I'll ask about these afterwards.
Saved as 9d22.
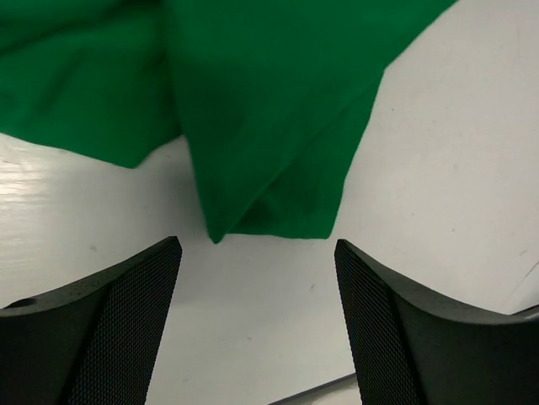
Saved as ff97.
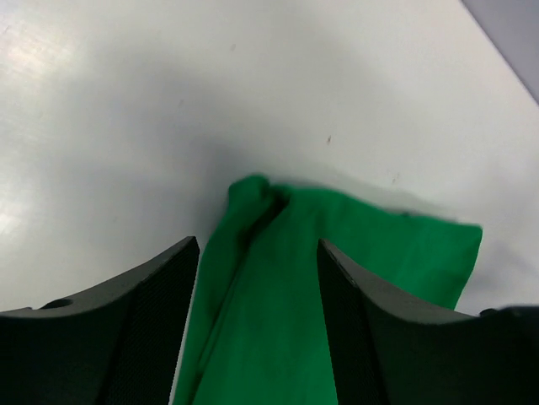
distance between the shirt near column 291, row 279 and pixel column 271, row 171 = 3in.
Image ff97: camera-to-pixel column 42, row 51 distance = 6in.
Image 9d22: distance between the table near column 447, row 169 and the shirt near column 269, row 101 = 6in.
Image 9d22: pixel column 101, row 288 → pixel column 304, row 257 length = 6in.
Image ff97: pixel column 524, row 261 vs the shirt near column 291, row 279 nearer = The shirt near column 291, row 279.
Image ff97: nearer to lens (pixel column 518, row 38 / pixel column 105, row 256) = Pixel column 105, row 256.
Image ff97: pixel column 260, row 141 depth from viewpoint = 8in.
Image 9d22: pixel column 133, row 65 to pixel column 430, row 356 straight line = 6in.
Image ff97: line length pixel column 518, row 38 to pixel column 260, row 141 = 9in.
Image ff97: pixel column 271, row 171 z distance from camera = 9in.
